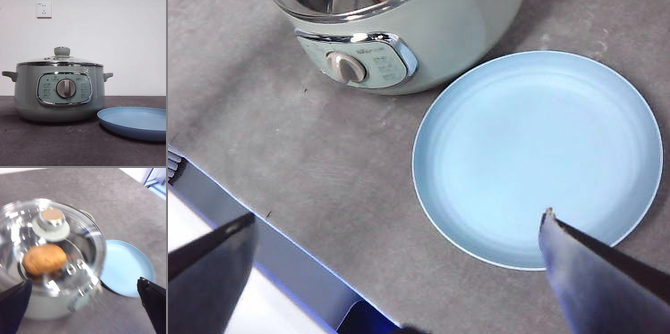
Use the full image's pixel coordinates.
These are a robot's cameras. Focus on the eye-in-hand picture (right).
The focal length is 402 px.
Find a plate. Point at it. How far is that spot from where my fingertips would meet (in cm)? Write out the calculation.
Where the fingertips would meet: pixel (400, 223), depth ≈ 13.4 cm
Plate: pixel (536, 157), depth ≈ 35.6 cm
Forward = object depth − fingertip depth = 35.6 − 13.4 = 22.2 cm
Right of the fingertips ≈ 12.0 cm
Down from the fingertips ≈ -1.6 cm
Distance = √(forward² + right² + down²) = √(22.2² + 12.0² + (-1.6)²) = 25.3 cm
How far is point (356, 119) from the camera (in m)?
0.45
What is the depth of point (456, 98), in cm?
39.9
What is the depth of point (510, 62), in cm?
38.9
